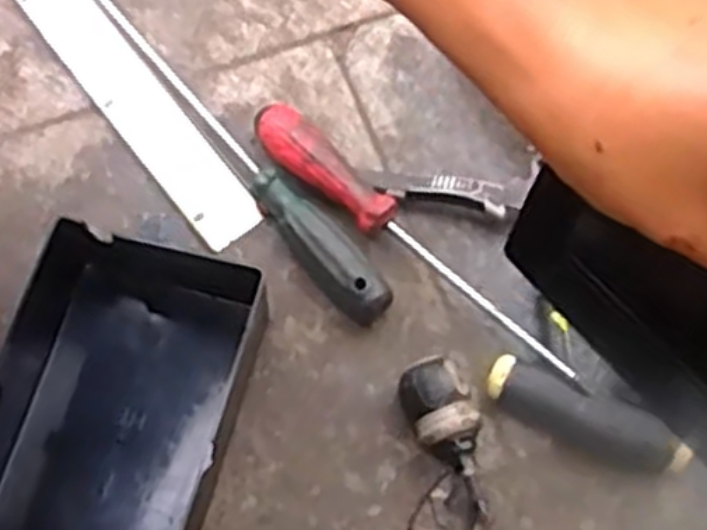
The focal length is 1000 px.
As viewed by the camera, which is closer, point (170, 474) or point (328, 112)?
point (170, 474)

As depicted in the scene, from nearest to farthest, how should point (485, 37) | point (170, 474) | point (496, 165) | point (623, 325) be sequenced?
point (485, 37), point (623, 325), point (170, 474), point (496, 165)

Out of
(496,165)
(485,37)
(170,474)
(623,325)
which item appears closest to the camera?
(485,37)

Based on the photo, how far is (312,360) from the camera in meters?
0.58

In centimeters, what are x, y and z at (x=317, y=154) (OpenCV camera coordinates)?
(-2.2, -6.6, 60.0)

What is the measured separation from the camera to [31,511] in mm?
550

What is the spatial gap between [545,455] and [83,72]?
375 mm

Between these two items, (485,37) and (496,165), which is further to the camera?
(496,165)

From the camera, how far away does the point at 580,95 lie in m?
0.28

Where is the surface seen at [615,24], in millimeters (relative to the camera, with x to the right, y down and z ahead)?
(72, -66, 280)

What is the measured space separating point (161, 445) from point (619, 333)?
29.1 cm

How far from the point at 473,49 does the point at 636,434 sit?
1.113ft

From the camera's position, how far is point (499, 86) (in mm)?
289

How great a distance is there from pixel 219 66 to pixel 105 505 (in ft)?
0.95

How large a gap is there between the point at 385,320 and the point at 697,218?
1.062 ft

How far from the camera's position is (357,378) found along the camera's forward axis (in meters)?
0.58

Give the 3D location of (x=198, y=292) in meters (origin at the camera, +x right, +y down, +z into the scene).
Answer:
(-0.093, 0.017, 0.591)

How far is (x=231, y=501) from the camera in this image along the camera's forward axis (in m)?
0.55

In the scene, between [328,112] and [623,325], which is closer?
[623,325]

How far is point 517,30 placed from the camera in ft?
0.92

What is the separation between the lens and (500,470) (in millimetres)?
567

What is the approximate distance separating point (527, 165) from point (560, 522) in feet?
0.71

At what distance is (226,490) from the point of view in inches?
21.81
